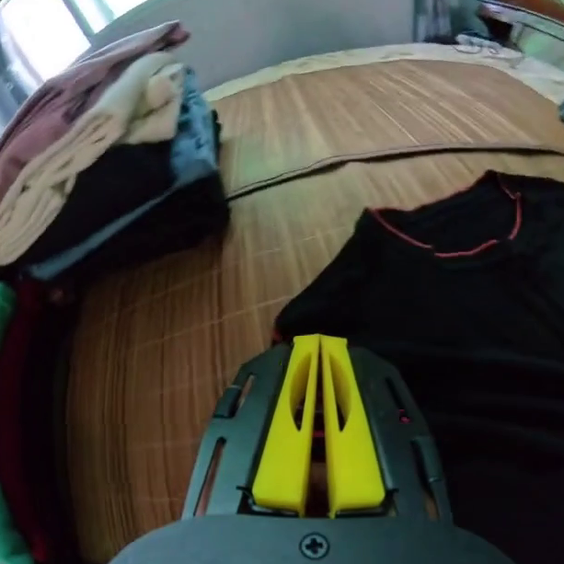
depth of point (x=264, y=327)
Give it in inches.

9.8

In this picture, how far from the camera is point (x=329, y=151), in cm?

37.3

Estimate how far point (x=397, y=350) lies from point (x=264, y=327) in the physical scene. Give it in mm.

127

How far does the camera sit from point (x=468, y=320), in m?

0.178

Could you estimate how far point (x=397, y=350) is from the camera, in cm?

18.1

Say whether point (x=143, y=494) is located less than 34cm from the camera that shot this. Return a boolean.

True

